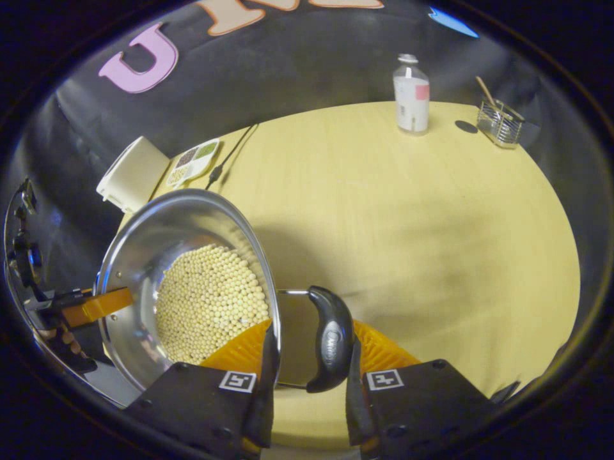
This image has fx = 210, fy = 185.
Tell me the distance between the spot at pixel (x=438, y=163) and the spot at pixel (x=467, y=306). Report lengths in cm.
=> 23.0 cm
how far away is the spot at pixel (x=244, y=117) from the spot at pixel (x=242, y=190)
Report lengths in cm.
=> 28.9 cm
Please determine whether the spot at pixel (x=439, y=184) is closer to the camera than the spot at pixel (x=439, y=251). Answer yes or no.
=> no
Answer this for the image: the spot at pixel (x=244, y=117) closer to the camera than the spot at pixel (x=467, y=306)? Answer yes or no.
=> no
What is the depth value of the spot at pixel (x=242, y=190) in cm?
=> 32.4 cm
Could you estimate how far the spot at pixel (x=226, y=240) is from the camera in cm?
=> 21.7 cm
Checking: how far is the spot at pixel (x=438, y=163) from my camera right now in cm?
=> 24.9 cm
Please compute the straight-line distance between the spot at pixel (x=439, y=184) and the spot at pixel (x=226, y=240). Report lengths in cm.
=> 28.6 cm
